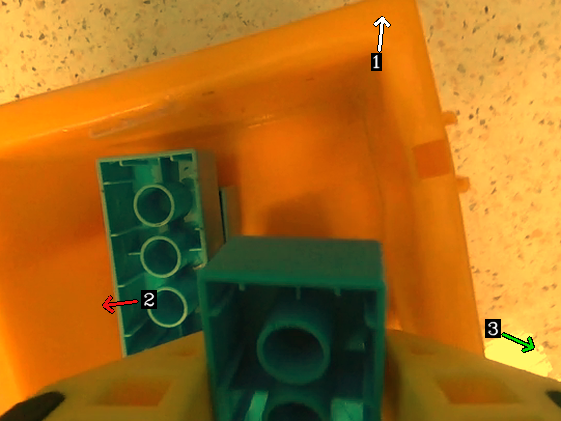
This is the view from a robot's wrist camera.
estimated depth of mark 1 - 7.9 centimeters.
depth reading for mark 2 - 13.5 centimeters.
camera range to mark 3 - 16.0 centimeters.
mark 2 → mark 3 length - 16.3 centimeters.
